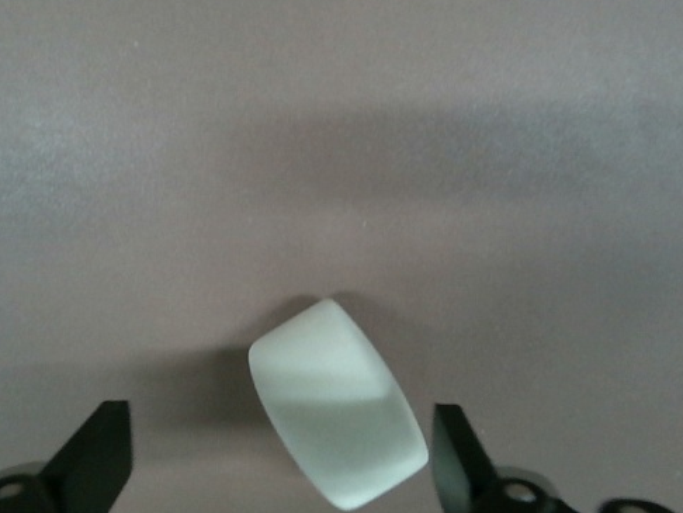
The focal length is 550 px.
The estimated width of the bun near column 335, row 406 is 0.036 meters.
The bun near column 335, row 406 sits 0.151 meters from the camera.
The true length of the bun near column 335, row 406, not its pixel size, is 0.056 meters.
